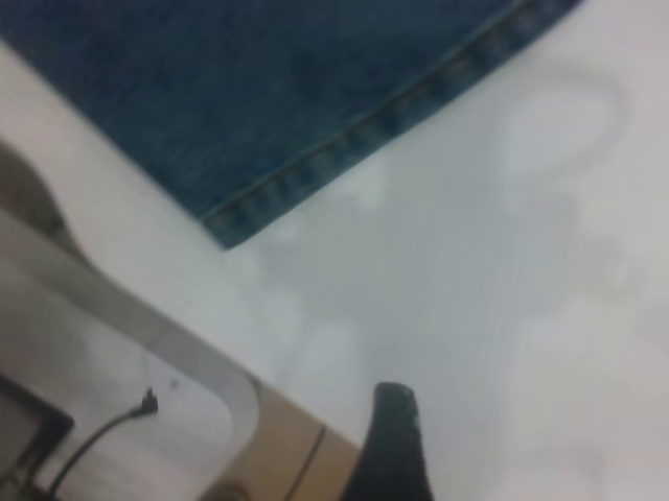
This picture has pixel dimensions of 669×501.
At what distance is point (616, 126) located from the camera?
10.79 inches

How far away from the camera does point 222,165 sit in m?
0.269

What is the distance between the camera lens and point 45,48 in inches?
10.04

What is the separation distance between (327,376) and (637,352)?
0.147 m

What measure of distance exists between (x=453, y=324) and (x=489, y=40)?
125 millimetres

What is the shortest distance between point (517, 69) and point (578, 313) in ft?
0.378

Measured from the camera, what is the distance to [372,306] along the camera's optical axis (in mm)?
292

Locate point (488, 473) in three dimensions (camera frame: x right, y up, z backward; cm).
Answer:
(8.0, -10.9, -32.0)

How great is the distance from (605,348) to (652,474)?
0.078m

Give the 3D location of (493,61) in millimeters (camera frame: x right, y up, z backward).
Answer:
(68, 80, -262)

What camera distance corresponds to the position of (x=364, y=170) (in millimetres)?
275

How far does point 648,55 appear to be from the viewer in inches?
10.51

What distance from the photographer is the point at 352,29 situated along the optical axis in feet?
0.845

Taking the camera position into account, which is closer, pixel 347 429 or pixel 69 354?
pixel 347 429

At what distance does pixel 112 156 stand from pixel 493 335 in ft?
0.619

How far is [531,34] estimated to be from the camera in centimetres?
26.1

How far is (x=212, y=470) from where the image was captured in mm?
634

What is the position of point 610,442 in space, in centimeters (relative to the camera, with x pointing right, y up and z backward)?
(14.0, -9.2, -31.8)

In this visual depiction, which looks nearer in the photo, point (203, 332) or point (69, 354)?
point (203, 332)

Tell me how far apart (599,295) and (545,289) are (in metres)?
0.026
